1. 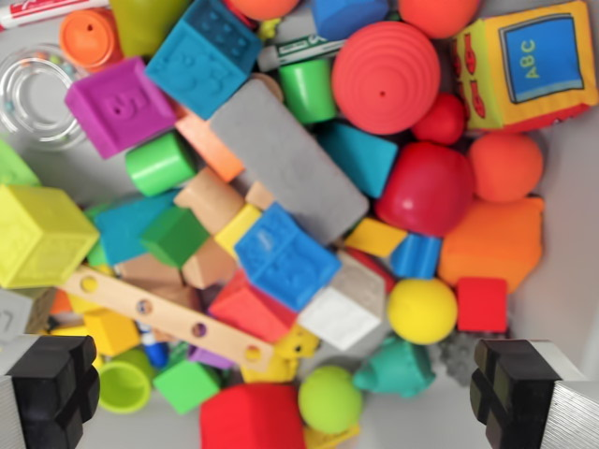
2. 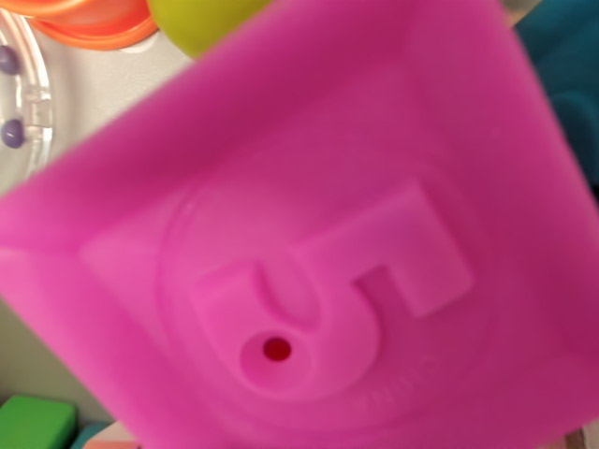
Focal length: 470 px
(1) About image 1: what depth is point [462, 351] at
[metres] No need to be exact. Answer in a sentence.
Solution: The camera depth at point [462, 351] is 0.42 m.
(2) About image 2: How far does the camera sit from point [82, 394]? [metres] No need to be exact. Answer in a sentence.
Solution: In camera coordinates, point [82, 394] has a depth of 0.15 m.
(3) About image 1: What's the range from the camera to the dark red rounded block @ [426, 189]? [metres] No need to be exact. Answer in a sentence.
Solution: In camera coordinates, the dark red rounded block @ [426, 189] has a depth of 0.36 m.
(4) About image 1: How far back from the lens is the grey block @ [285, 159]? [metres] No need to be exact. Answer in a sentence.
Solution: Relative to the camera, the grey block @ [285, 159] sits at a depth of 0.34 m.
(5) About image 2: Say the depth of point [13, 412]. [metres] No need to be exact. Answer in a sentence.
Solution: Seen from the camera, point [13, 412] lies at a depth of 0.15 m.
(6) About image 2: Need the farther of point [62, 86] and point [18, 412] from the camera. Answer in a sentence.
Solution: Checking point [62, 86] against point [18, 412], the farther from the camera turns out to be point [18, 412].
